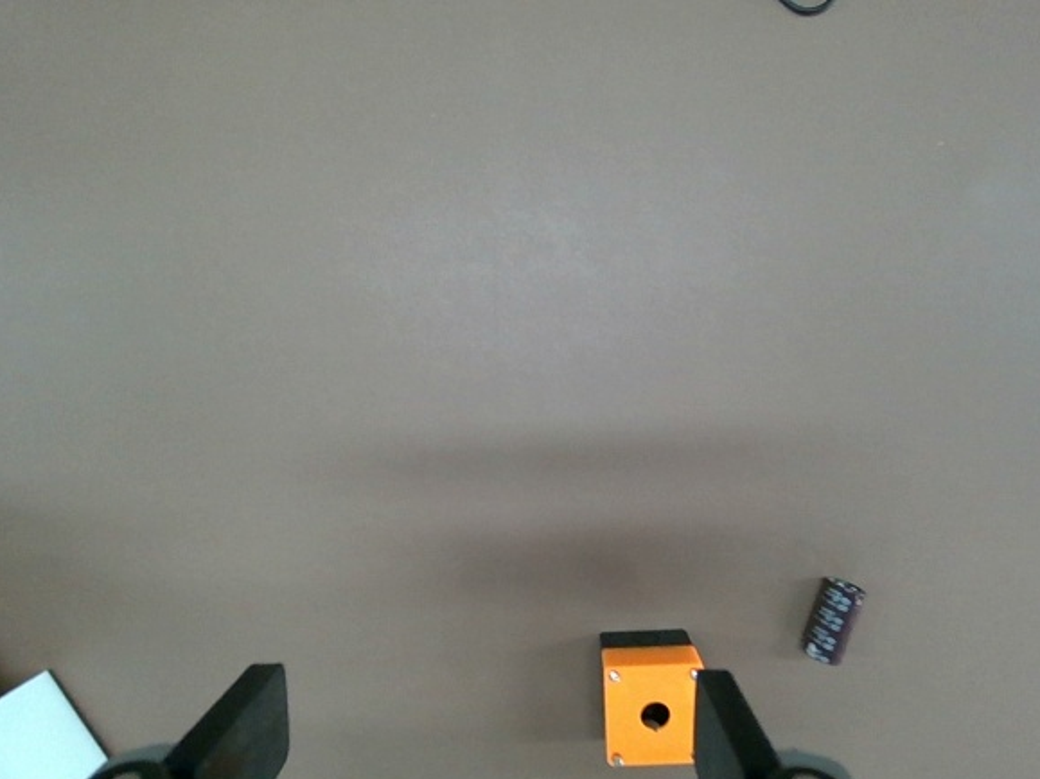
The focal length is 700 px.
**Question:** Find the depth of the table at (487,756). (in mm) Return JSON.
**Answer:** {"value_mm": 581}

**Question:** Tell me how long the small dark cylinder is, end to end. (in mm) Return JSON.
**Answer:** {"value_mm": 67}

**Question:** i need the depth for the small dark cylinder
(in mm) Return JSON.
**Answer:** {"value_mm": 534}

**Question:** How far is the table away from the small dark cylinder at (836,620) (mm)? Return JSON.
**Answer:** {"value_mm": 305}

